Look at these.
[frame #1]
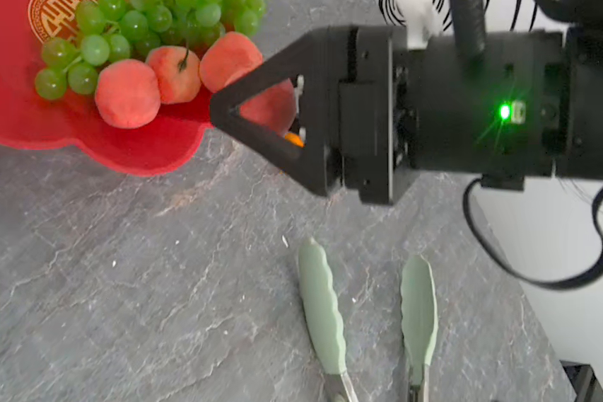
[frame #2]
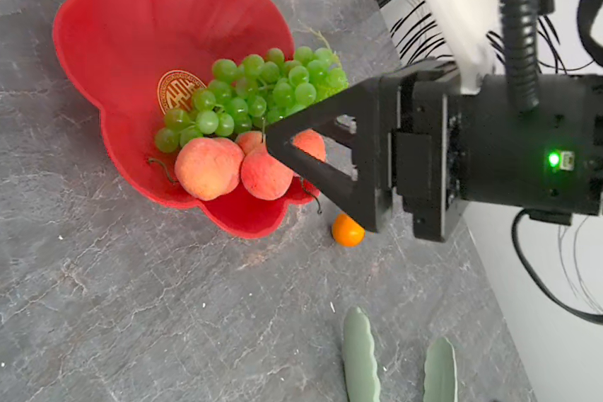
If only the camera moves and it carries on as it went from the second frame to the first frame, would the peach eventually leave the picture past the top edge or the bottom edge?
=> the top edge
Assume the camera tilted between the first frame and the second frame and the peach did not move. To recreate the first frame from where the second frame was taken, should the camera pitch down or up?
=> down
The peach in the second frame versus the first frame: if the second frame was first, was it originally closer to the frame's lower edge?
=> yes
